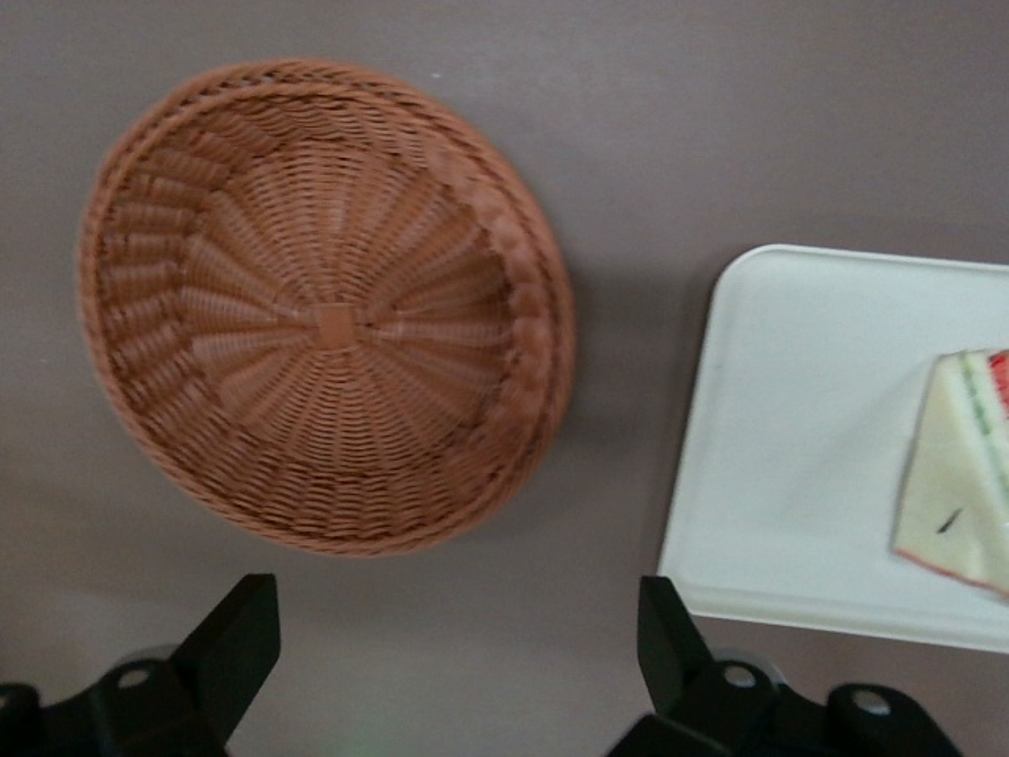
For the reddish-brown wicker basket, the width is 284 millimetres.
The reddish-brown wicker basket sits 388 millimetres from the camera.
